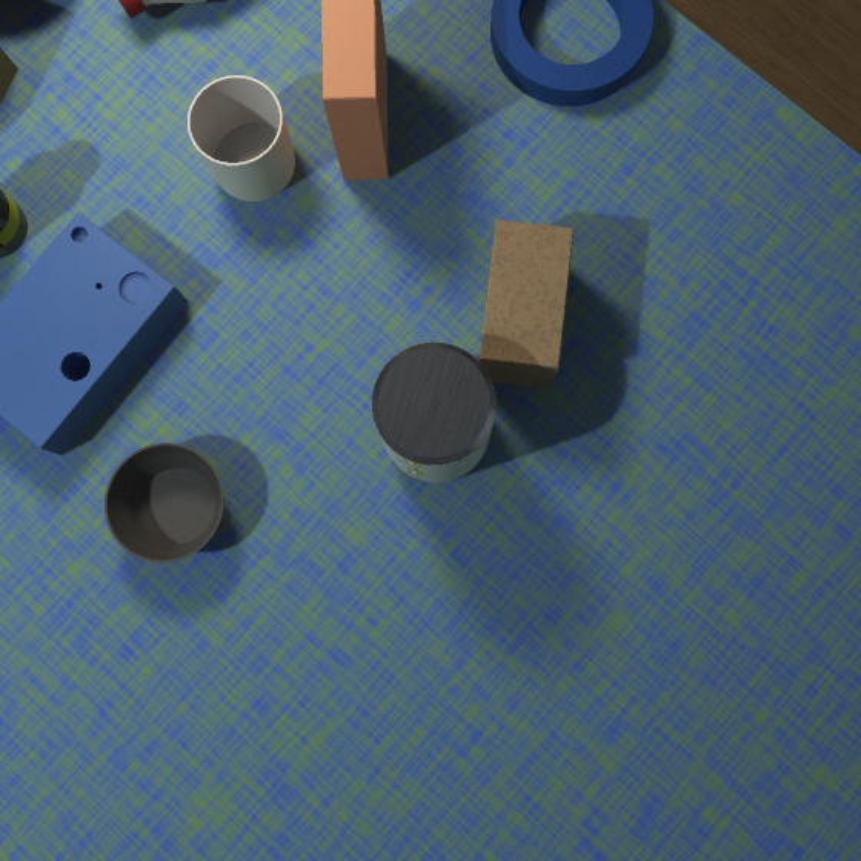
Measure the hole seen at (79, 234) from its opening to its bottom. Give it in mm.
6 millimeters
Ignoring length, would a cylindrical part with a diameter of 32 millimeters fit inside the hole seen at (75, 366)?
Nope
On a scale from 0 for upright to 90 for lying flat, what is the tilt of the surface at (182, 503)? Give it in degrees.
90 deg
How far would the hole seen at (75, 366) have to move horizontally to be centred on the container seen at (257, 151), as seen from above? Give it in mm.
192 millimeters
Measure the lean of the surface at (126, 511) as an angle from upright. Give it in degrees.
23 deg
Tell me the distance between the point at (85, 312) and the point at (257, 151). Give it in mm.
170 millimeters
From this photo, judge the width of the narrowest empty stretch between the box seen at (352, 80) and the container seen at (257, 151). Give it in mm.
33 millimeters
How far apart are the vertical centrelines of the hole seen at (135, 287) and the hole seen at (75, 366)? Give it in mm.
66 millimeters
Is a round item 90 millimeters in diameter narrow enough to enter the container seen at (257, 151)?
Nope
